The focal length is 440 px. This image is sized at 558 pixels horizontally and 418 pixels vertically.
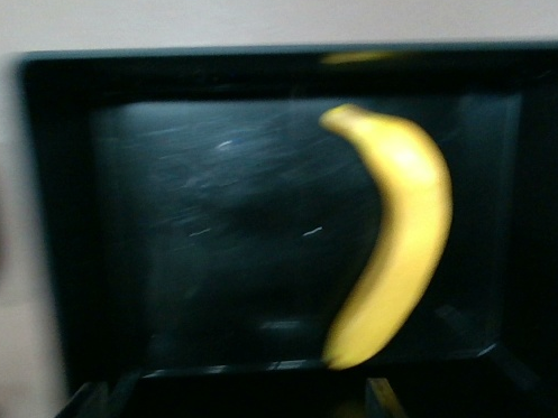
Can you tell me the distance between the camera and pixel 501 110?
0.32 meters

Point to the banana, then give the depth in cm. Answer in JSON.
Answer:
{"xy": [399, 232], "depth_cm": 29.8}

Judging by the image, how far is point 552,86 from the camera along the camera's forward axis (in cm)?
29.3

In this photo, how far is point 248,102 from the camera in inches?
12.02

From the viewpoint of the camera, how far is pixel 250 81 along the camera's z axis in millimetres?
288

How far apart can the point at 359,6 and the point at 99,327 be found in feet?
0.92

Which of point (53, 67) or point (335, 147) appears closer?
point (53, 67)

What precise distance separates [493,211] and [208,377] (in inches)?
10.09

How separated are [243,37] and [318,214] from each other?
5.32 inches

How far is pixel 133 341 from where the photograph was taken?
0.33 meters

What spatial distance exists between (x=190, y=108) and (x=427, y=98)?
168mm

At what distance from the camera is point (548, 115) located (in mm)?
296

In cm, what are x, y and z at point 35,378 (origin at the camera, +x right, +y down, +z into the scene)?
(-19.4, 13.5, 33.4)

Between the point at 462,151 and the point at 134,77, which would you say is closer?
the point at 134,77

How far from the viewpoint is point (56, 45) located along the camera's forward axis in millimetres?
290

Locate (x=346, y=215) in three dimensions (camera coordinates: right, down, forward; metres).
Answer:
(0.050, 0.005, 0.328)

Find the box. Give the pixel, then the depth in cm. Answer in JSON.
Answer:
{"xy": [51, 232], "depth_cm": 22.9}

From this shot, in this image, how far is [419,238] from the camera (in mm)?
297

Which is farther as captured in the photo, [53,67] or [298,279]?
[298,279]
